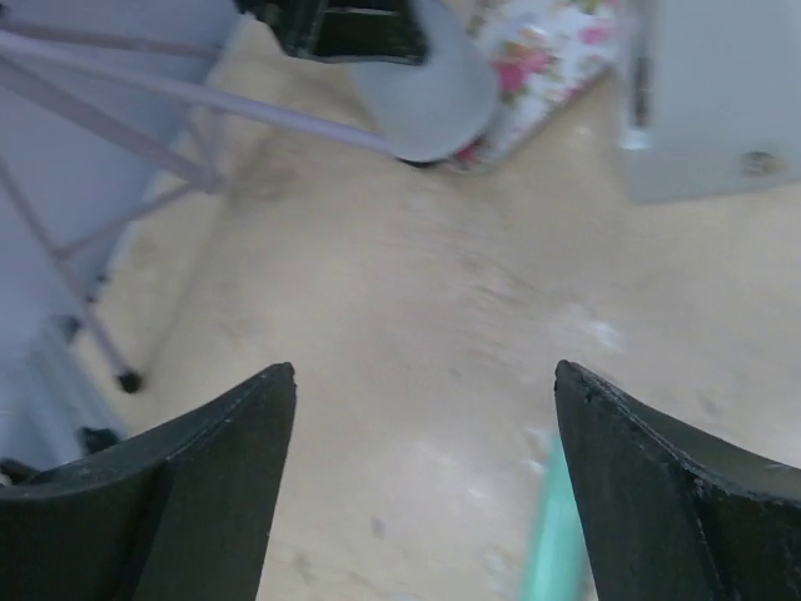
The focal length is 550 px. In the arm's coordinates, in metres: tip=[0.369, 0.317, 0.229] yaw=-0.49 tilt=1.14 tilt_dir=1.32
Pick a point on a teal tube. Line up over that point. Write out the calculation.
Teal tube: pixel (556, 551)
Where the gripper would land: (586, 431)
Error right in the image ≈ -0.015 m
Error up in the image ≈ -0.065 m
Image right, in the arm's axes = (cos(yaw), sin(yaw)) = (cos(-0.49), sin(-0.49)) = (0.882, -0.471)
Image up, in the arm's axes = (-sin(yaw), cos(yaw)) = (0.471, 0.882)
Move = error right × image right + error up × image up = -0.015 × (0.882, -0.471) + (-0.065) × (0.471, 0.882) = (-0.044, -0.050) m
New position = tip + move = (0.369, 0.317) + (-0.044, -0.050) = (0.325, 0.267) m
Distance to move = √((-0.044)² + (-0.050)²) = 0.067 m
Lined up before the move (within 0.02 m)? 0.067 ≥ 0.02, so no
